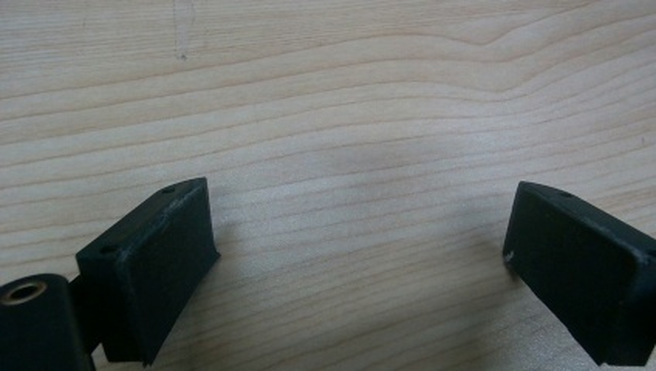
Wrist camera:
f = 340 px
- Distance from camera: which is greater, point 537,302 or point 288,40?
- Point 288,40.
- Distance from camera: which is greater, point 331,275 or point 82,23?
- Point 82,23.
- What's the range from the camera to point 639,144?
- 12.2 cm.
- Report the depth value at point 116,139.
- 11.9 cm.
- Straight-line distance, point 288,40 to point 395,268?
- 9.9 cm.
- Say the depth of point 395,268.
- 10.3 cm.
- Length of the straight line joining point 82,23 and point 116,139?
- 6.5 cm.
